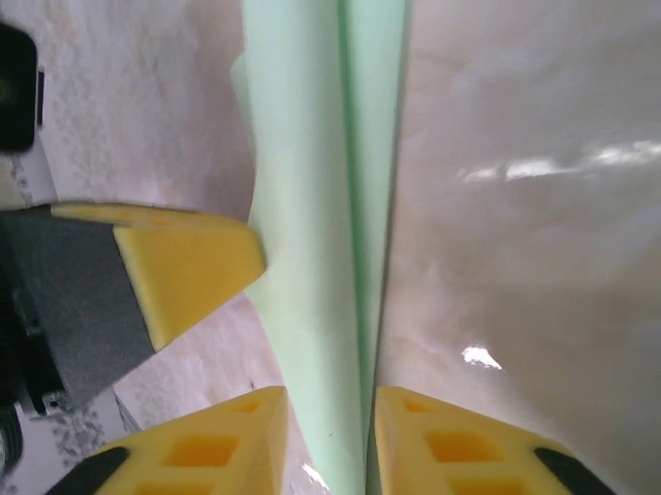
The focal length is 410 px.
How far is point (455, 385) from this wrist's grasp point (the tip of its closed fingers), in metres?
0.03

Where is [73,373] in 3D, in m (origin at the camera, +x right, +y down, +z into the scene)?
(-0.065, 0.031, 0.102)

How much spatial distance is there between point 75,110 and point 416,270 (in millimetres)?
403

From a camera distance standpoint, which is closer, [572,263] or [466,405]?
[572,263]

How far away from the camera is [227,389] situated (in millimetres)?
237

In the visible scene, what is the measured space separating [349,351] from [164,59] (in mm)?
164

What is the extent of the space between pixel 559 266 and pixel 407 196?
0.04 m

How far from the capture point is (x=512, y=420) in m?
0.09

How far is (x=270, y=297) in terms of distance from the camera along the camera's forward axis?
142mm

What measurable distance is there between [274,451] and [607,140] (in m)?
0.08

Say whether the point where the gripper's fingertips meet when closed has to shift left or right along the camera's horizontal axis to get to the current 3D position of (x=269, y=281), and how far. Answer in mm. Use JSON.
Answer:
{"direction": "left", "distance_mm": 22}

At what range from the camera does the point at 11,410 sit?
116 mm

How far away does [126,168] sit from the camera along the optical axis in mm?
289

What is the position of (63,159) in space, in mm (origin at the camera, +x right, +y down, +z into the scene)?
(-333, -116, 501)

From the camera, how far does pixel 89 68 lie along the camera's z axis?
0.30 metres

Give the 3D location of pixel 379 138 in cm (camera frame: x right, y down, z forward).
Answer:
(1.2, -2.9, 10.3)

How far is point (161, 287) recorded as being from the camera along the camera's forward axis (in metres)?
0.10

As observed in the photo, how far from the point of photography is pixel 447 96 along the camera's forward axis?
86 mm

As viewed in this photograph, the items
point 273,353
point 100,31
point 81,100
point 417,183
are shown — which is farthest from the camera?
point 81,100

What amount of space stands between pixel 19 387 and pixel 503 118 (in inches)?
5.48

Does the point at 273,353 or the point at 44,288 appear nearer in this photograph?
the point at 44,288

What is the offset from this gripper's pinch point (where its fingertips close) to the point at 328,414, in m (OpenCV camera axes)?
(-0.001, 0.020, 0.044)

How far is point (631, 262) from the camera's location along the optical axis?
0.222 ft

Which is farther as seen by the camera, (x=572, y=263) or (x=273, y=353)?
(x=273, y=353)

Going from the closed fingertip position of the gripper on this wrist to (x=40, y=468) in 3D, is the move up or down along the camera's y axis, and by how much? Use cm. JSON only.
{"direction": "down", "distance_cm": 30.5}

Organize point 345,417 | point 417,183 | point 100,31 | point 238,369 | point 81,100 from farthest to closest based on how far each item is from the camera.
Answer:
1. point 81,100
2. point 100,31
3. point 238,369
4. point 345,417
5. point 417,183

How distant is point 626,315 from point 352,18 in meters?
0.09
